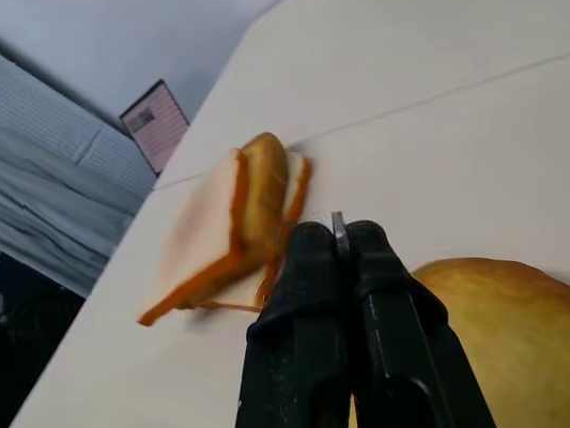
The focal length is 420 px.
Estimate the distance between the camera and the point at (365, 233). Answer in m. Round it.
approximately 0.09 meters
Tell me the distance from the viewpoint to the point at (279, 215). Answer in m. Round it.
approximately 0.29 meters
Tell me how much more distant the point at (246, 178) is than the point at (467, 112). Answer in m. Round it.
approximately 0.08 meters
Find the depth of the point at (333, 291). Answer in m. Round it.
approximately 0.07 meters
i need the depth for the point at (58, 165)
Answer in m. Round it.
approximately 1.30 meters
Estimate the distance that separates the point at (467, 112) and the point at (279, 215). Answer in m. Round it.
approximately 0.13 meters
